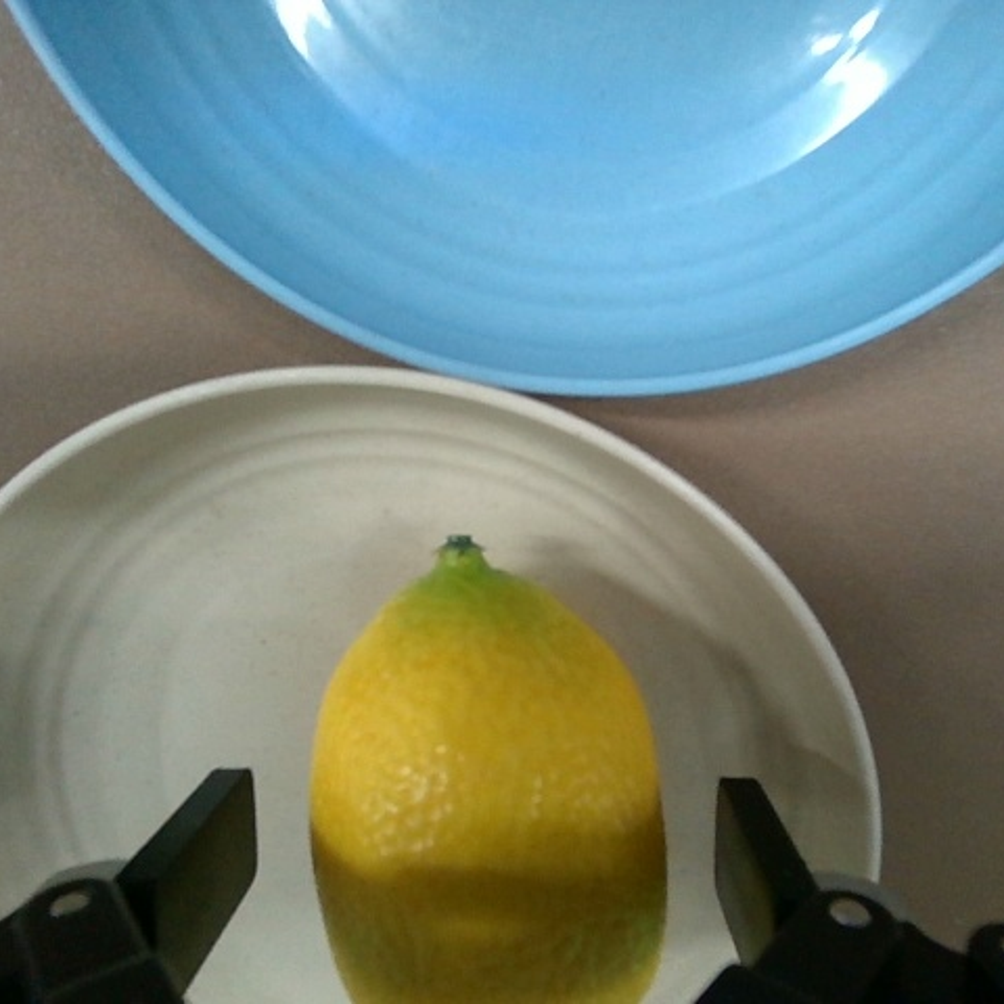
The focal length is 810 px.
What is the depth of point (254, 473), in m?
0.152
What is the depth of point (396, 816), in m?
0.115
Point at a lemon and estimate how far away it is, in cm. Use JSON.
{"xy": [486, 793], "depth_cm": 11.3}
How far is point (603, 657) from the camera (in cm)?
13.1
